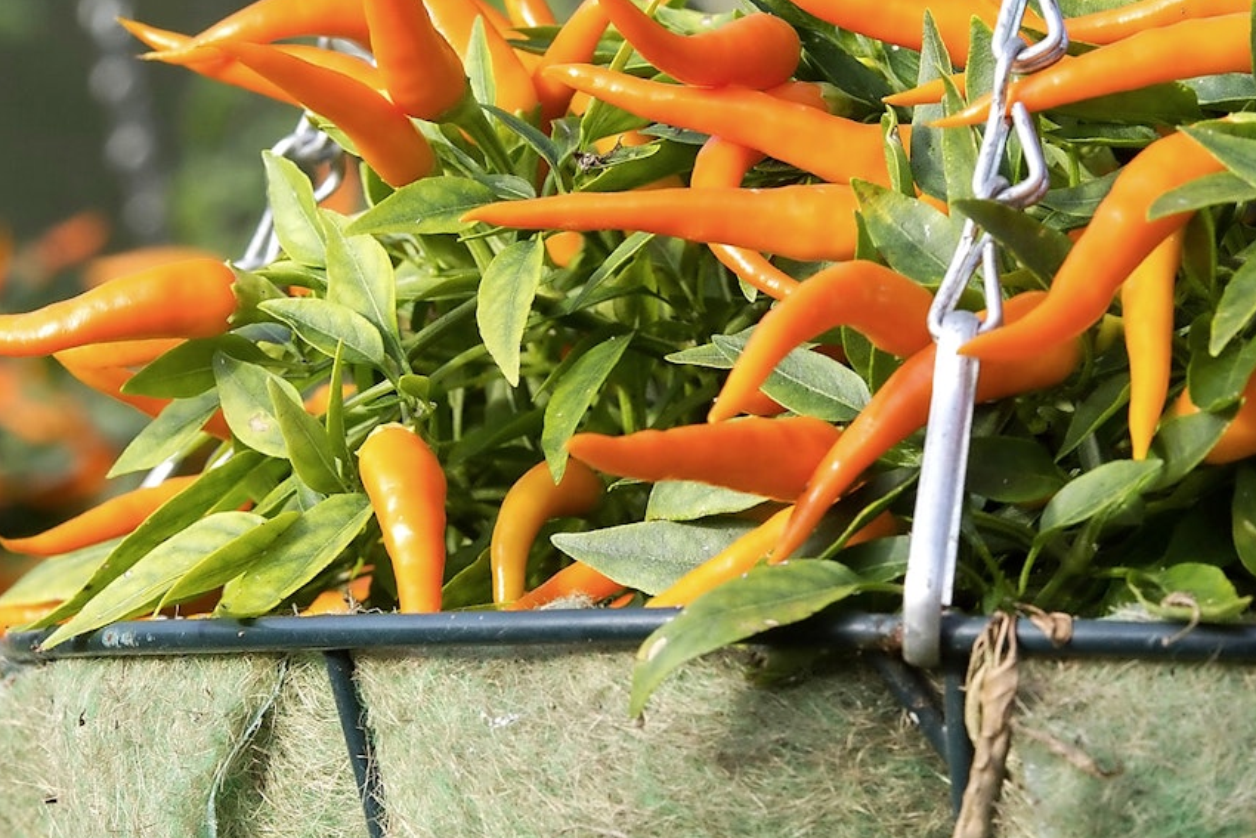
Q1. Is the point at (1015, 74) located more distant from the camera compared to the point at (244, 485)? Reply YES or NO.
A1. NO

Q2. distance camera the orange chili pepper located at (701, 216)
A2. ~50.1 cm

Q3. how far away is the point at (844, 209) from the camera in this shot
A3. ~50.6 cm

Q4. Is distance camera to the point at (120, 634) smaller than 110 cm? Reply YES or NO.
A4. YES

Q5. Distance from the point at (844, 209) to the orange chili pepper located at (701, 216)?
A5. ~2.5 cm

